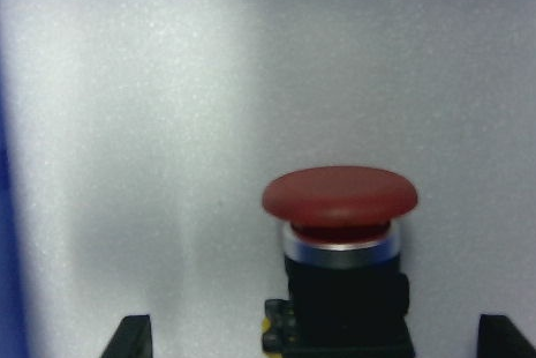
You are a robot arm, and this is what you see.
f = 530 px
From the camera's own point of view, is the white foam toward its left or right?
=> left
Reading the picture like a line of English text, which of the red button located at (327, 195) or the white foam would you reach last?
=> the red button
